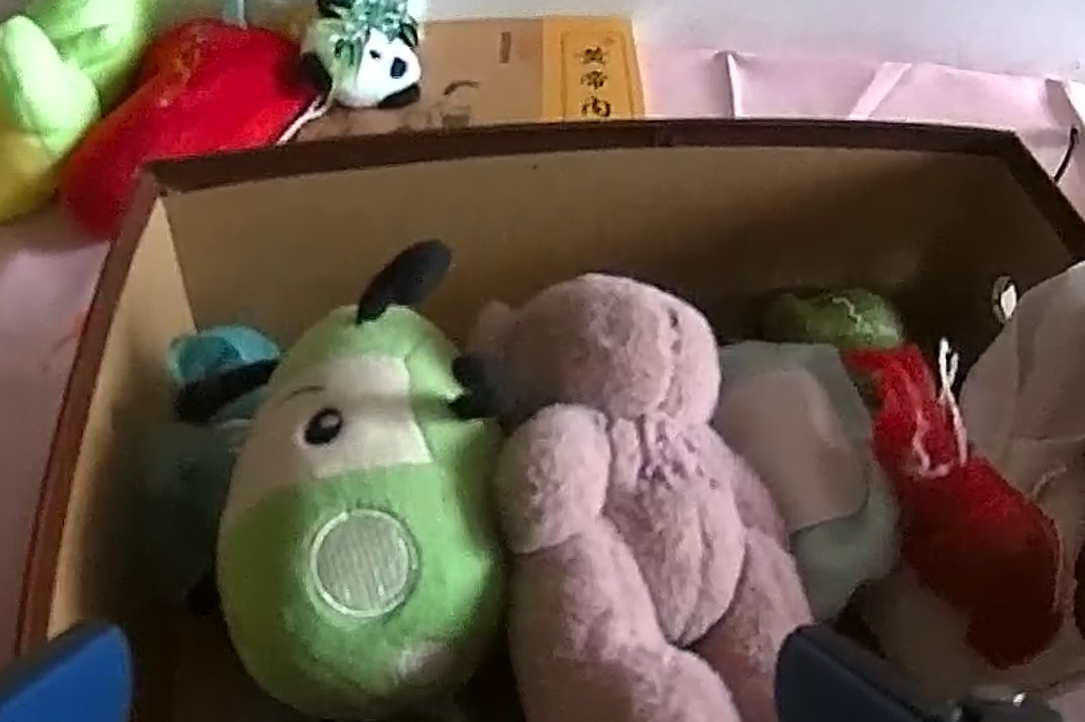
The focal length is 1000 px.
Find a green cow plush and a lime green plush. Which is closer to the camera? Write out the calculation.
Green cow plush: pixel (357, 519), depth: about 21.5 cm
Lime green plush: pixel (30, 87), depth: about 42.3 cm
Compare the depths: 21.5 < 42.3
Closer to the camera: green cow plush
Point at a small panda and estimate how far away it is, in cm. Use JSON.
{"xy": [367, 54], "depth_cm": 48.9}
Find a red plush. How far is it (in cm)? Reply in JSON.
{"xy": [177, 115], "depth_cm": 44.5}
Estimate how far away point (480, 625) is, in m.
0.220
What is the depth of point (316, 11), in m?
0.485
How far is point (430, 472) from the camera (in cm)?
22.5
